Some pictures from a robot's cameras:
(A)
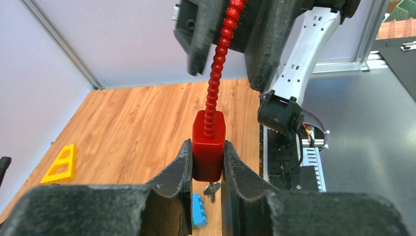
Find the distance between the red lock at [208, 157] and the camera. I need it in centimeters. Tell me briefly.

I'd estimate 11.4 cm.

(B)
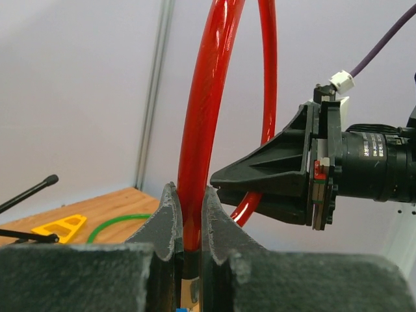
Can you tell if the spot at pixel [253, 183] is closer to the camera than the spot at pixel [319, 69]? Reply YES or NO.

YES

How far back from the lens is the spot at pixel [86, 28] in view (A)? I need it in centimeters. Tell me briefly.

Approximately 73.5 cm.

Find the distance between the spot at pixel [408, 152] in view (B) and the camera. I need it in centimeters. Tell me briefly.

Roughly 21.7 cm.

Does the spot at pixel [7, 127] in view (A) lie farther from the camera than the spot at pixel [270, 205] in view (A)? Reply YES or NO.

YES

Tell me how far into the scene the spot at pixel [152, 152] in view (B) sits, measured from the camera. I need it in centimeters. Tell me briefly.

Roughly 104.1 cm.

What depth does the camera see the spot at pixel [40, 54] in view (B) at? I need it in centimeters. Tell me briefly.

I'd estimate 64.1 cm.

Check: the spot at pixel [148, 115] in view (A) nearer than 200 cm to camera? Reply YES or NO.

YES

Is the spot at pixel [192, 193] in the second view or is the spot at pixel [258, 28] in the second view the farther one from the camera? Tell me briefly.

Farther: the spot at pixel [258, 28] in the second view

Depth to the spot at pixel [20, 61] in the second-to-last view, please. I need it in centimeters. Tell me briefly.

66.3 cm or so.

